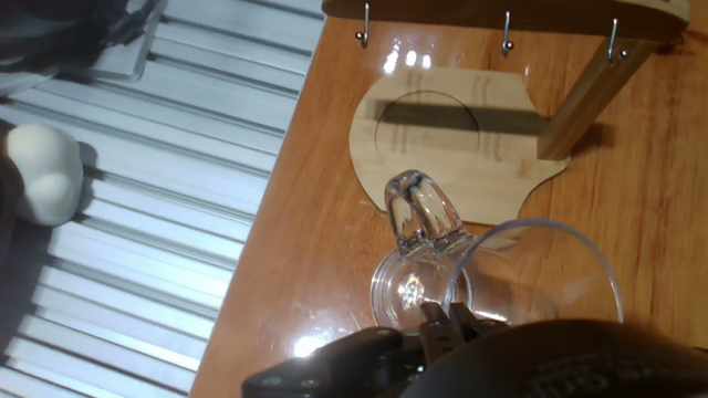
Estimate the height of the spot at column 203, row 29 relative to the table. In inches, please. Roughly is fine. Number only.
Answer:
0
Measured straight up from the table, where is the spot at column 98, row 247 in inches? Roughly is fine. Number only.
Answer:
0
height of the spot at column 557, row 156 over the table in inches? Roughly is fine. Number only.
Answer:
1
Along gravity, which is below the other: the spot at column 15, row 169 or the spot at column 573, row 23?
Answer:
spot at column 15, row 169
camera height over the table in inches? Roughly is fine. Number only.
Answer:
17
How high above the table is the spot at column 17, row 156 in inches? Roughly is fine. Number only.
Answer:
3
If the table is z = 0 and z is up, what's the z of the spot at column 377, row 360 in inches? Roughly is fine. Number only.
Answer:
12
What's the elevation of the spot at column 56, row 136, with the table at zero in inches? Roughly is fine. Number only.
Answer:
2
